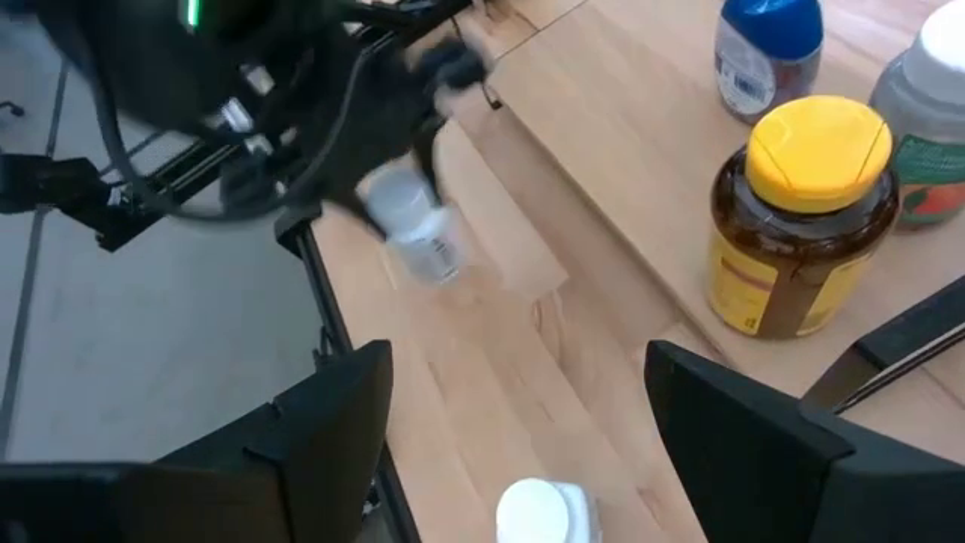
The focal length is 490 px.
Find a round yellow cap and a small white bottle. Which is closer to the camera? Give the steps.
Round yellow cap: pixel (819, 148), depth: about 18.6 cm
Small white bottle: pixel (416, 223), depth: about 36.4 cm
Compare the depths: 18.6 < 36.4
Answer: round yellow cap
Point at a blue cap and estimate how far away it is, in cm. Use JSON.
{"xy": [778, 23], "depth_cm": 28.1}
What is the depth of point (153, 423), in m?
1.672
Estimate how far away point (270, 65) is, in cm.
25.0
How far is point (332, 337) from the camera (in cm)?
45.7
